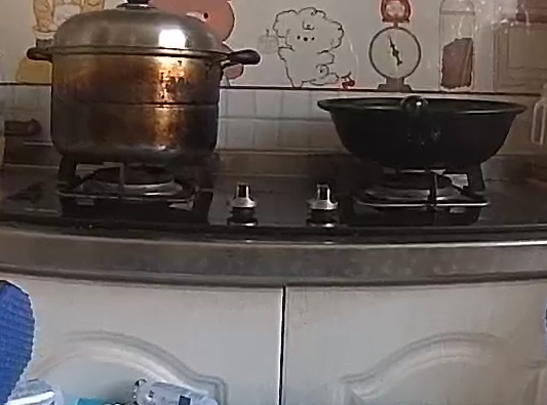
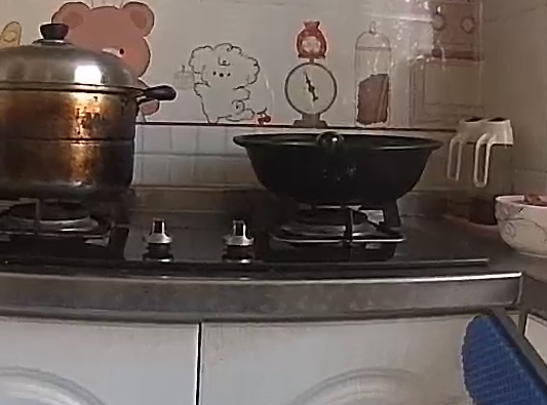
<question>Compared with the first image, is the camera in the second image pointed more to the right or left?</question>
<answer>right</answer>
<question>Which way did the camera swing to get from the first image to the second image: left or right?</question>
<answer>right</answer>
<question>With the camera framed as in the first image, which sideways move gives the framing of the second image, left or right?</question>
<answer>right</answer>
